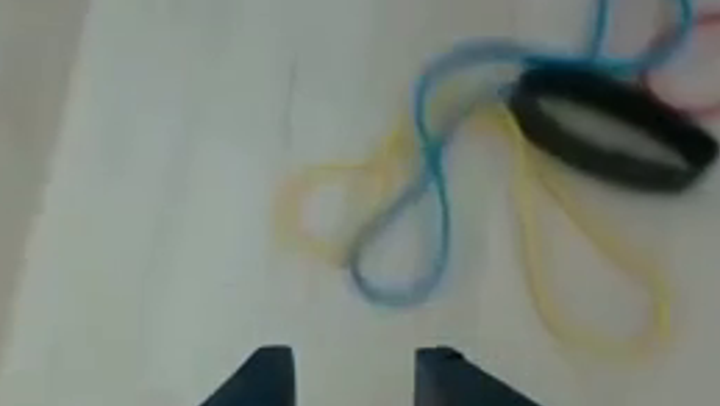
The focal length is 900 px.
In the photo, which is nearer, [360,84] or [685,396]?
[685,396]

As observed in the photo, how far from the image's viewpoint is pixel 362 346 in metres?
0.265

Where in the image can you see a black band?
[612, 129]

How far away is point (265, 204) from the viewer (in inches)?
10.94

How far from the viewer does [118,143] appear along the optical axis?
0.935ft

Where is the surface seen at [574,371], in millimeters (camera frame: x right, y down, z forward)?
(59, 48, 262)

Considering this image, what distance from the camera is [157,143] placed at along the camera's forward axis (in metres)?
0.284

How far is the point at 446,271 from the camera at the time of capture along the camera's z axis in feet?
0.888

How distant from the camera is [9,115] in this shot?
288 millimetres

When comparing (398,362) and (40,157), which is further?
(40,157)

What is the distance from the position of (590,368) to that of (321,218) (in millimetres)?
88

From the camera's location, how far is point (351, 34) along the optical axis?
0.959 feet

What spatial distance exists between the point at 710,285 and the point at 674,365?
2.6 cm

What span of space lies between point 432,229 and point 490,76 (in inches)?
2.05

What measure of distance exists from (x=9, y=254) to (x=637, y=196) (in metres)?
0.193

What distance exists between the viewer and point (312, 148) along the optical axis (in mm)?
282

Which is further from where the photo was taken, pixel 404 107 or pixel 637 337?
pixel 404 107

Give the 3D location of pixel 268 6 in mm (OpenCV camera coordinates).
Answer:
(-31, -64, 296)
